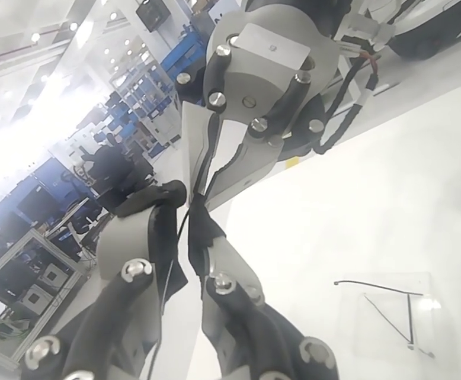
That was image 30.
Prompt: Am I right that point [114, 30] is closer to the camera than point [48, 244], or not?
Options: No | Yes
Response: No

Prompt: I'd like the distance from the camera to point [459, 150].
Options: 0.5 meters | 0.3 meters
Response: 0.5 meters

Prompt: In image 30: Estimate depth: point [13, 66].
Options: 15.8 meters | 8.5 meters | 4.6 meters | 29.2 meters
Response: 8.5 meters

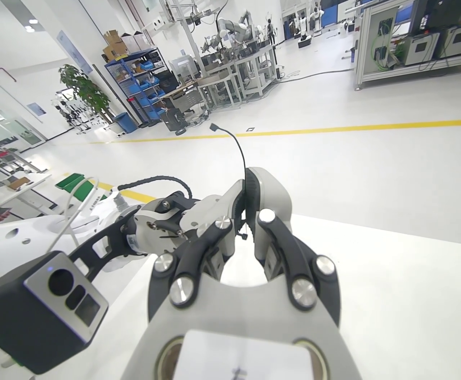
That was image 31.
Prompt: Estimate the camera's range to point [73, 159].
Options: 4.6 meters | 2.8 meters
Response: 4.6 meters

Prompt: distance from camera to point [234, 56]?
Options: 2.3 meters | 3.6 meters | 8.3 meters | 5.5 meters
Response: 3.6 meters

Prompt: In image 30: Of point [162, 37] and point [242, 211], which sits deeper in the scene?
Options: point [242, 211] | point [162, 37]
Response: point [162, 37]

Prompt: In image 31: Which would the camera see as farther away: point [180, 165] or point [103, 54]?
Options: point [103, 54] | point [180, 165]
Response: point [103, 54]

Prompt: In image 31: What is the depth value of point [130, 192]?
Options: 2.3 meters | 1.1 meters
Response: 2.3 meters

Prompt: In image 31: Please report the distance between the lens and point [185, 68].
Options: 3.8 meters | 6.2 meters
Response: 3.8 meters

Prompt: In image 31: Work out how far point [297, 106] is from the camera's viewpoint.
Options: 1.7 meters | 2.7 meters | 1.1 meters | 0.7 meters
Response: 2.7 meters

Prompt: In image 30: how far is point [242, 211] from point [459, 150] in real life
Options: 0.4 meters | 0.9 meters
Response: 0.4 meters

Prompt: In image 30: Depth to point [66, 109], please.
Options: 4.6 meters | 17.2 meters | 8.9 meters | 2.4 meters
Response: 8.9 meters

